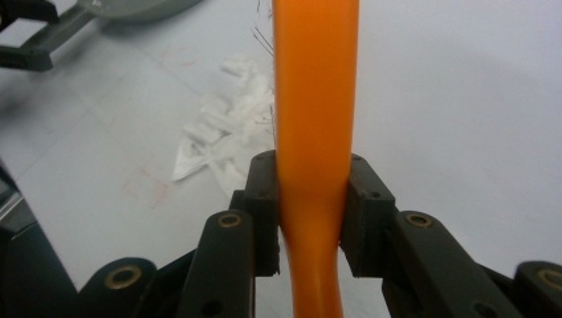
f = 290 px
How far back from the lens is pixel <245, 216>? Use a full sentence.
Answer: The estimated depth of pixel <245, 216> from the camera is 73 millimetres.
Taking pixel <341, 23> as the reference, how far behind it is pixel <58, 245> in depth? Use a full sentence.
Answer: In this image, pixel <58, 245> is behind pixel <341, 23> by roughly 193 millimetres.
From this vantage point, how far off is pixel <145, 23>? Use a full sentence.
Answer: Seen from the camera, pixel <145, 23> lies at a depth of 357 millimetres.
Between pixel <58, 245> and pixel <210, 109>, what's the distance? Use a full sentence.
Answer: Pixel <58, 245> and pixel <210, 109> are 190 millimetres apart.
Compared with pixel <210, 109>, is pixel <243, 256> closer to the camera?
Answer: yes
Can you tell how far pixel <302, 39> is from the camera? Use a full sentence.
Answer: The z-distance from the camera to pixel <302, 39> is 74 millimetres.
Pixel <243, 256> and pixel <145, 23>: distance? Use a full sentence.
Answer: The direct distance between pixel <243, 256> and pixel <145, 23> works out to 388 millimetres.
